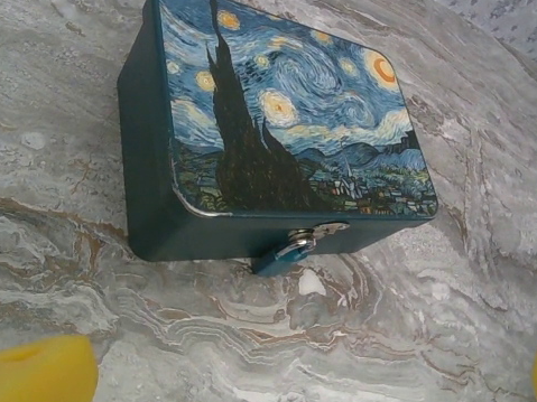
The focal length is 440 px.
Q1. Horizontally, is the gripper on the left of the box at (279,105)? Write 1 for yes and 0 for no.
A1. 0

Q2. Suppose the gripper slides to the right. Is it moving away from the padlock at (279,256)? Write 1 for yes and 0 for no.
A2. 1

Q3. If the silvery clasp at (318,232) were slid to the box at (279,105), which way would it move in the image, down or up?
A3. up

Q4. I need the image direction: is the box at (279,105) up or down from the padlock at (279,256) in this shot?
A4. up

